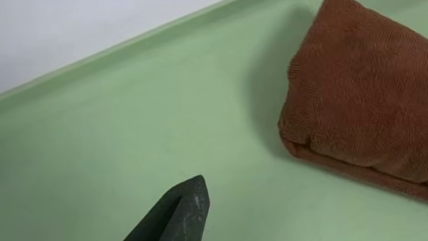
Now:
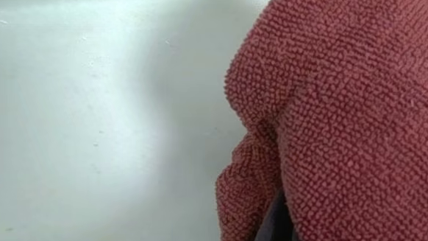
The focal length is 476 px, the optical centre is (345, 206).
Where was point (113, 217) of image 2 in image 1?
[254, 155]
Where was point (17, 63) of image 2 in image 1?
[181, 81]
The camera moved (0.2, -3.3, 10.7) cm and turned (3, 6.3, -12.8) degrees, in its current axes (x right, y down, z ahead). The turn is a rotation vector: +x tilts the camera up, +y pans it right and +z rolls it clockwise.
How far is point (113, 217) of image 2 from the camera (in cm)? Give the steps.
Same point in image 1: (254, 155)
Lens distortion: small
With the camera's turn undone = (254, 155) rotated by (-3, -6.3, 12.8) degrees = (211, 154)
Disparity in x = 211 - 113 = 98 px
Pixels from centre = 211 - 345 = -134 px
Depth = (focal length * move right - pixels from centre * move ahead) / disparity = (476 * 0.2 - (-134) * 10.7) / 98 = (95.2 - (-1433.8)) / 98 = 1529 / 98 = 15.6 cm
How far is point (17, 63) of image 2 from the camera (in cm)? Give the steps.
Same point in image 1: (181, 81)
Lens distortion: too large to triangulate
Depth ≈ 15.5 cm
